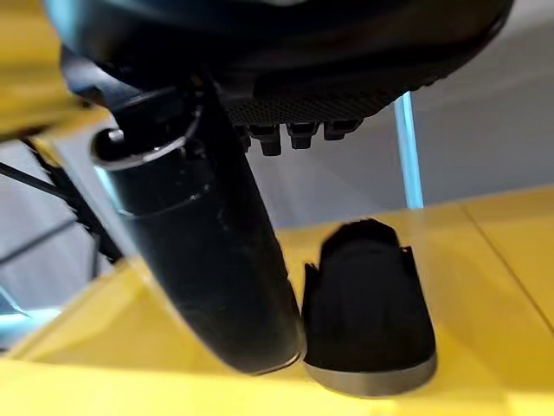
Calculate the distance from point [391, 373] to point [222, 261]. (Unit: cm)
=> 11.1
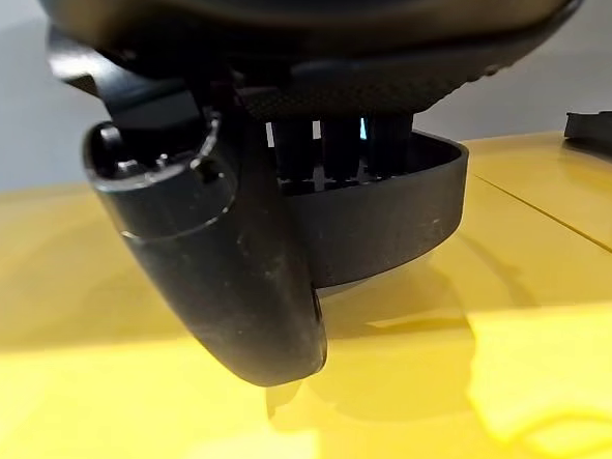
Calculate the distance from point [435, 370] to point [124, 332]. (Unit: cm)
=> 15.0
